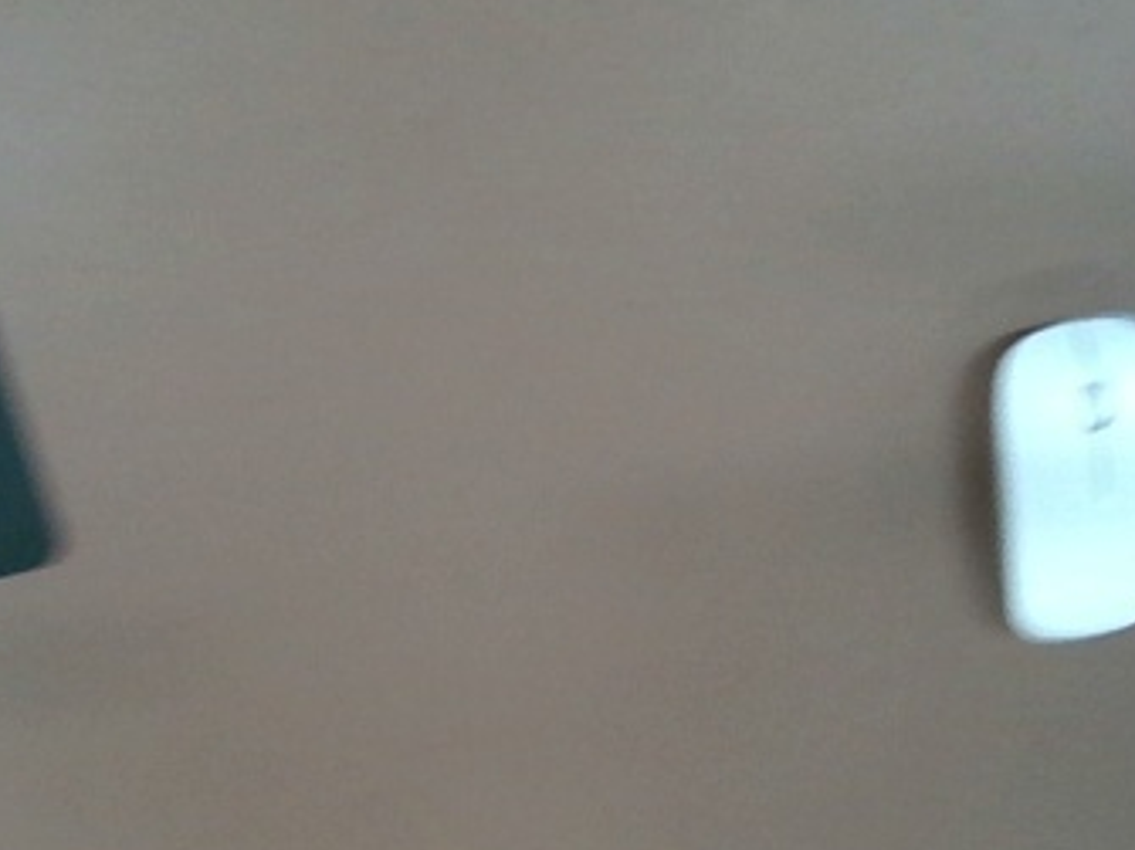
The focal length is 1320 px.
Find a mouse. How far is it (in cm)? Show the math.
Pixel: (1089, 425)
Endpoints: (1083, 320), (1105, 631)
Size in pixels = sqrt((1105 - 1083)^2 + (631 - 320)^2) = 312 px
True size: about 10.9 cm
Distance from the camera = focal length * true size / size in pixels = 1320 * 10.9 / 312 = 46.1 cm
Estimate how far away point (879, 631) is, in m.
0.48
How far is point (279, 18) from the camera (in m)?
0.43
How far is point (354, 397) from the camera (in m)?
0.46
